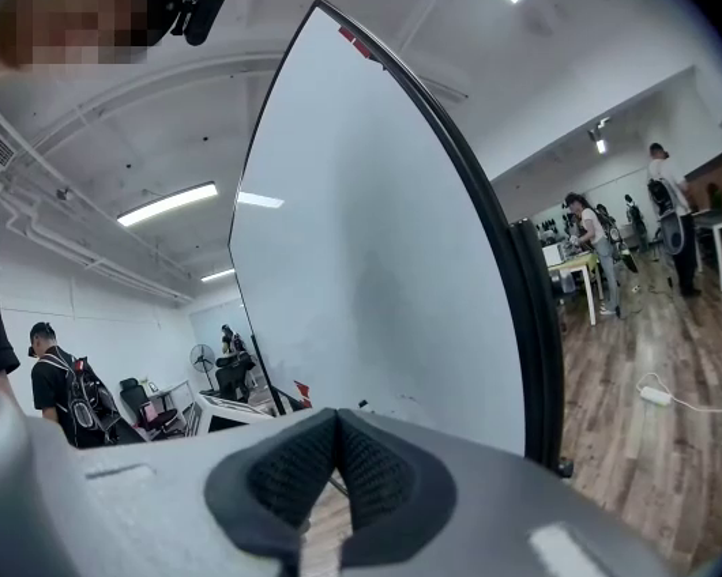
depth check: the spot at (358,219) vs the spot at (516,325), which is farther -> the spot at (358,219)
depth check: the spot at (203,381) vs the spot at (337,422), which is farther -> the spot at (203,381)
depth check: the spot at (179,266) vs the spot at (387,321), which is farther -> the spot at (179,266)
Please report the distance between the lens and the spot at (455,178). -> 0.182m
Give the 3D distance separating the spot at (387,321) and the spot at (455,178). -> 0.194m
